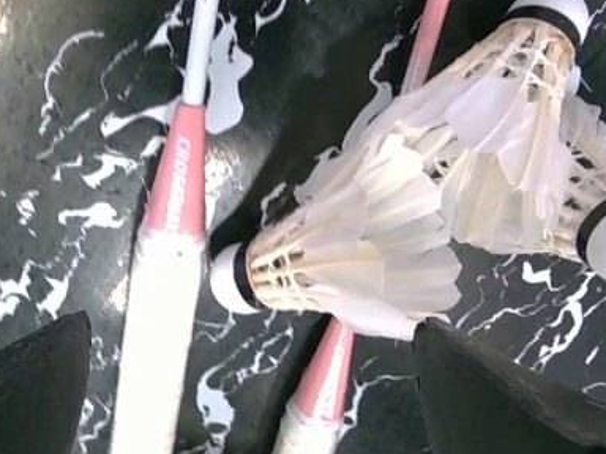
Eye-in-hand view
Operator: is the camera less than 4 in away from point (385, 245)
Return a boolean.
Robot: False
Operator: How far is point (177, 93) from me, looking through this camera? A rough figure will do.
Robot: Depth: 21 cm.
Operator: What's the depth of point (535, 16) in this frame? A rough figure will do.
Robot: 20 cm or so.
